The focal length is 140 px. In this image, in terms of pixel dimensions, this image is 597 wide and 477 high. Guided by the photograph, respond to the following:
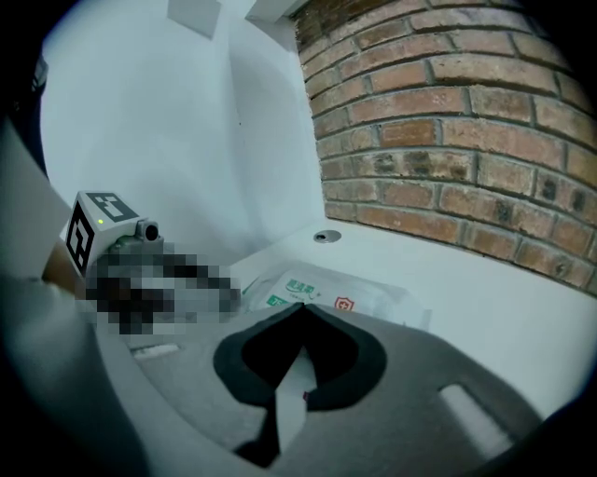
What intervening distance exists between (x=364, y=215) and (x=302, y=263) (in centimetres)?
20.7

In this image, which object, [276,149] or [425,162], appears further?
[276,149]

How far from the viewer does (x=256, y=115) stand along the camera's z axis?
25.6 centimetres

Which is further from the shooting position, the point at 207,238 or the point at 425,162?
the point at 207,238

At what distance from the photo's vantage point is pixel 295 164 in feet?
1.139

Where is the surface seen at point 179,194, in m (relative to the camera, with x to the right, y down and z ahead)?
(-0.246, -0.084, 0.225)

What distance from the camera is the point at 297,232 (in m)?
0.392

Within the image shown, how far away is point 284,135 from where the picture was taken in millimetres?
307

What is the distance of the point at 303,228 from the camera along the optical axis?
406 mm

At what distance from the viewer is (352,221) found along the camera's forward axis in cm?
37.9

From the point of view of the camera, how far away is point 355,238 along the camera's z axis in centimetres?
31.0

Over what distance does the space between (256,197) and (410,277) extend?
342 mm

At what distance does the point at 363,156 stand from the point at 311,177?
15.4cm

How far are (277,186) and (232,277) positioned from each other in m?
0.233

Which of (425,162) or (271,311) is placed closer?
(271,311)

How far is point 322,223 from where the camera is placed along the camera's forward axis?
0.416 m

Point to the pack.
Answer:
[345, 293]

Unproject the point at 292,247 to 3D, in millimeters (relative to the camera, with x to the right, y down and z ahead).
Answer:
(-22, 26, 325)
